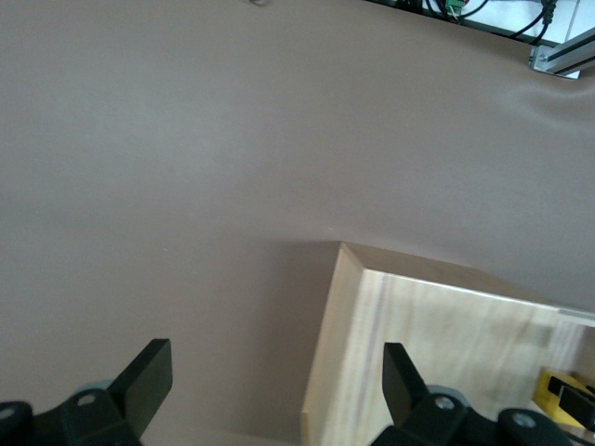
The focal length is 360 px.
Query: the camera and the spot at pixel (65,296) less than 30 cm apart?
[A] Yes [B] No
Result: [B] No
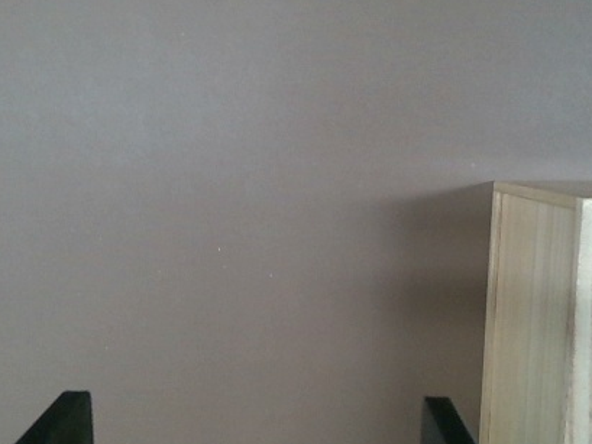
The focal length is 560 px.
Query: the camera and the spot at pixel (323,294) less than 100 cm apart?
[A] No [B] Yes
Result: [B] Yes
